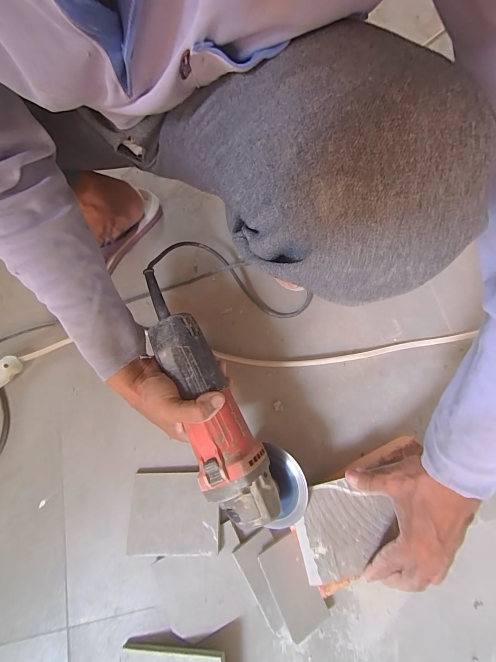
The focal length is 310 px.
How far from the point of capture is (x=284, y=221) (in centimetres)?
15.0

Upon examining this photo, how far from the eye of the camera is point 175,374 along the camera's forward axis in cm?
32.9

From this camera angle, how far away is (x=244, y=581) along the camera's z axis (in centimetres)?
37.0

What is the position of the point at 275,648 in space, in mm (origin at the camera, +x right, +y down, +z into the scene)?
(32, 370, 360)

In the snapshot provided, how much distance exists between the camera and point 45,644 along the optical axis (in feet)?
1.196

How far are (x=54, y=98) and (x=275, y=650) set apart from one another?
0.576m

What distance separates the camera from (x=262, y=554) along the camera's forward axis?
0.371 metres

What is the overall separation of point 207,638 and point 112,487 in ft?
0.682

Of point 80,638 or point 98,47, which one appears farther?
point 80,638

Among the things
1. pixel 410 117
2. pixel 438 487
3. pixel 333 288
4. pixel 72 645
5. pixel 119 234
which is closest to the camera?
pixel 410 117

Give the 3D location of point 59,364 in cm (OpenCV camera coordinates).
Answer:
(-28.9, 5.2, 47.4)

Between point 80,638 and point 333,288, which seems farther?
point 80,638

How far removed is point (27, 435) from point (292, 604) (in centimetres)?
41.1

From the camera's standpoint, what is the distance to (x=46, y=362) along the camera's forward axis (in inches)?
18.70

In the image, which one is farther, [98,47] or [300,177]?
[98,47]

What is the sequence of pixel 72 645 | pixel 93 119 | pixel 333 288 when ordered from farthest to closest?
1. pixel 72 645
2. pixel 93 119
3. pixel 333 288

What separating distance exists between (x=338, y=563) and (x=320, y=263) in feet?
1.148

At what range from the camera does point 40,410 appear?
0.455m

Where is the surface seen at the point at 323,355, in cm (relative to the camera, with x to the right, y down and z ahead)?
(11.5, 3.8, 46.7)

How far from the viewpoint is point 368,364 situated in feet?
1.511

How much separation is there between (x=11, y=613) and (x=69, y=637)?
78 mm

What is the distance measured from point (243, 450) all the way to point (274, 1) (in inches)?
12.78

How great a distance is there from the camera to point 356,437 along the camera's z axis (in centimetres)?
43.0
